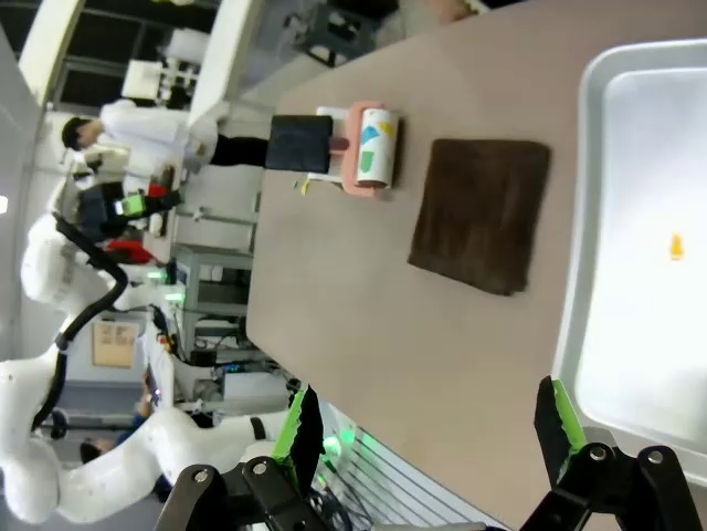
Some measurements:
Compared with the cloth at pixel (481, 216), is pixel (578, 409) farther from the camera?
=> no
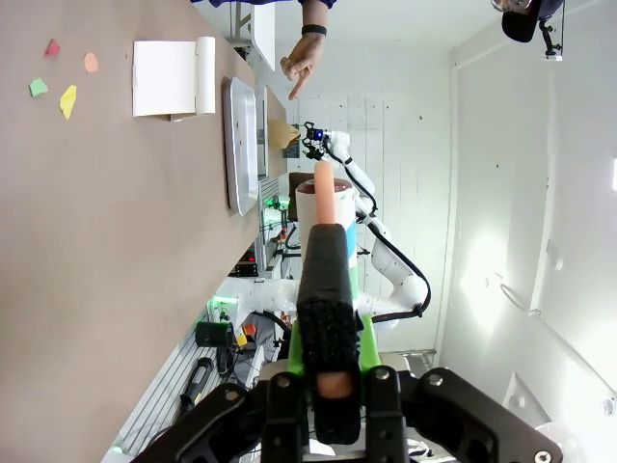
Compared with the lint roller at pixel (326, 280), is pixel (247, 332) farther from the camera?
=> yes
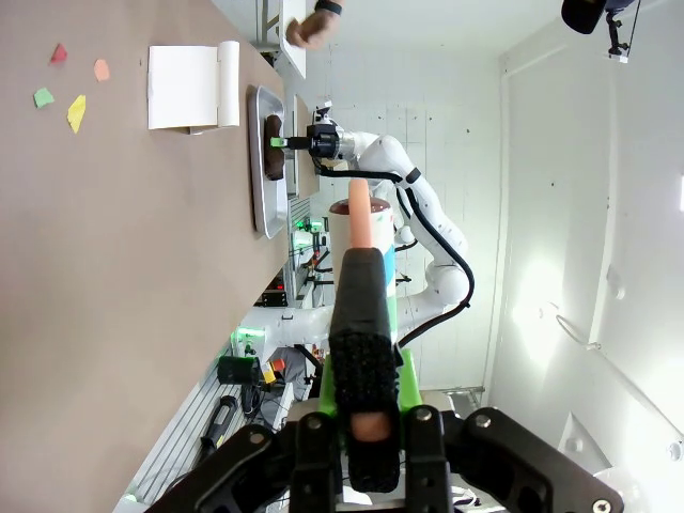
Compared with pixel (546, 423), is pixel (454, 387) farther from the camera?
=> yes
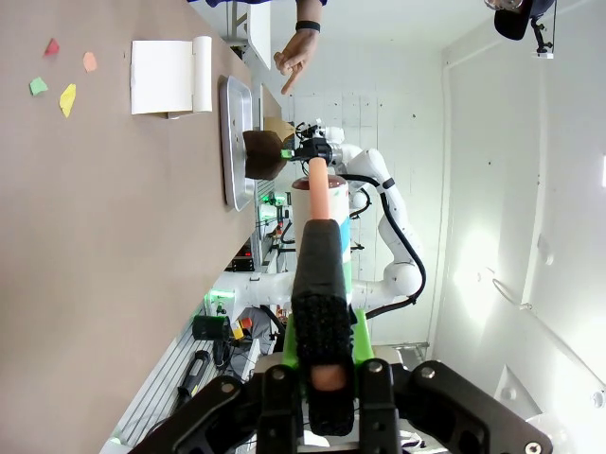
Compared with pixel (354, 71), is pixel (154, 227) farther from the camera?
=> no
